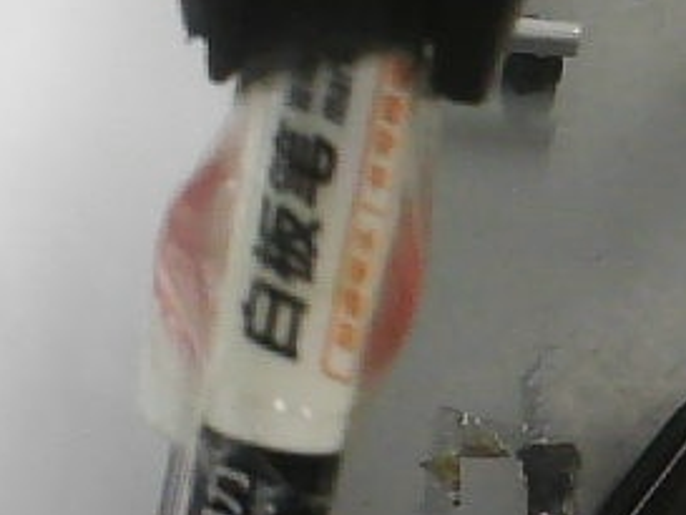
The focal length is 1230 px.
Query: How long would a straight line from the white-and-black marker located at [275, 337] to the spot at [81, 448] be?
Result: About 27.3 cm
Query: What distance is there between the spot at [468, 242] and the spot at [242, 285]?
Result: About 105.5 cm
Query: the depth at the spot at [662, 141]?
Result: About 119.1 cm
